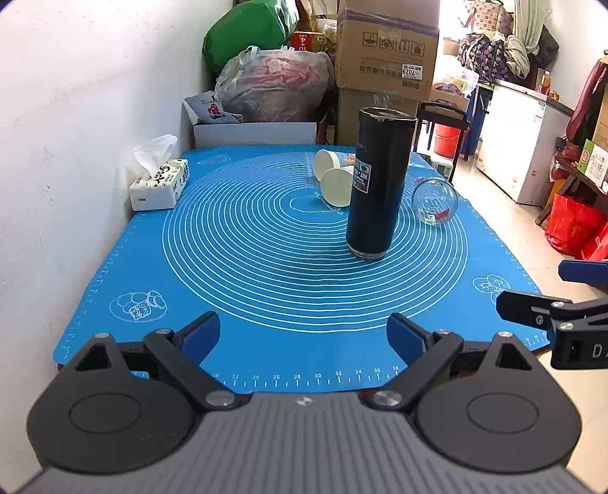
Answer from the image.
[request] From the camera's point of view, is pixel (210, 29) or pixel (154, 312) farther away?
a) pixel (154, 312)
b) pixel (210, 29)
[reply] b
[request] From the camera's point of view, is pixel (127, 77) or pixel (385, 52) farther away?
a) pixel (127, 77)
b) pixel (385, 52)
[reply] b
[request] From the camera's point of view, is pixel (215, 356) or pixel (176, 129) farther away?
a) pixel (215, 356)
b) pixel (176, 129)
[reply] b
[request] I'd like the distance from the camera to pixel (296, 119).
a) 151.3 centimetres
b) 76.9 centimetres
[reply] b
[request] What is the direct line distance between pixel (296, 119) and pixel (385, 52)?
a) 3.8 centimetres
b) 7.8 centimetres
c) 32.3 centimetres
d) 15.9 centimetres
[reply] c
